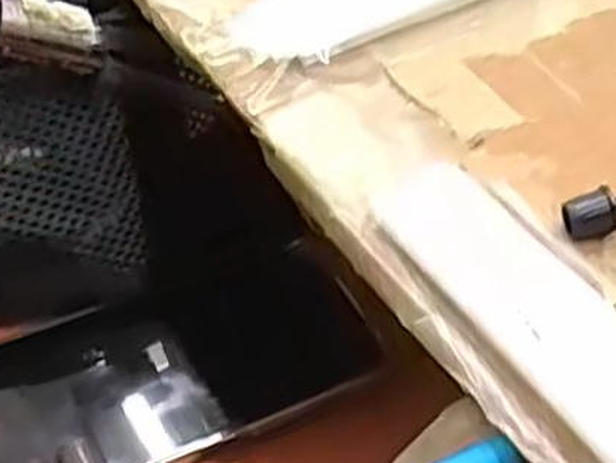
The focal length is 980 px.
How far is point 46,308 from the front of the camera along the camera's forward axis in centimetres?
37.5

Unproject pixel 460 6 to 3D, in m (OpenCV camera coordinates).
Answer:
(0.047, -0.069, 0.301)

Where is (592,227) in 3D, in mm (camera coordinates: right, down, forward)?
(67, -1, 225)

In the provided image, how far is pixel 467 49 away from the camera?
0.295 m

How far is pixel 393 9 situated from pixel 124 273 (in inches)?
5.84

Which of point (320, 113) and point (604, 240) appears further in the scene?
point (320, 113)

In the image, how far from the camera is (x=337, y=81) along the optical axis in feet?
0.922

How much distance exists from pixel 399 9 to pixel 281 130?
2.32 inches

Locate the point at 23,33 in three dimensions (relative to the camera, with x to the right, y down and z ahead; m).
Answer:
(-0.092, -0.064, 0.331)

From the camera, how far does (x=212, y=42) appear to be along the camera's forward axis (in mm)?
301

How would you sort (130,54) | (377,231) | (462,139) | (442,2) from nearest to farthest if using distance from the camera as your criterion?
(377,231), (462,139), (442,2), (130,54)

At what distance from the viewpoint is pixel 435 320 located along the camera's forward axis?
0.214m

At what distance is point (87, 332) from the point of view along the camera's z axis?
0.379 metres

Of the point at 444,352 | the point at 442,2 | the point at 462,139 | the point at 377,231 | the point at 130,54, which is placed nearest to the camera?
the point at 444,352

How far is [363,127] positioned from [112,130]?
0.129 metres

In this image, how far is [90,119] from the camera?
356 mm

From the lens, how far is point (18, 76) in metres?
0.342

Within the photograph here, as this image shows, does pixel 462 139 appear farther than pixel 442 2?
No

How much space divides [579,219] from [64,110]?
199mm

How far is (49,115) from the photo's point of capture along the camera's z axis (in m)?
0.352

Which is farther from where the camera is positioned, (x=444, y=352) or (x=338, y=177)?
(x=338, y=177)

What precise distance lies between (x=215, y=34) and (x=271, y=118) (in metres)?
0.045

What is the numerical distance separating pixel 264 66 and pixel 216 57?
0.058 ft
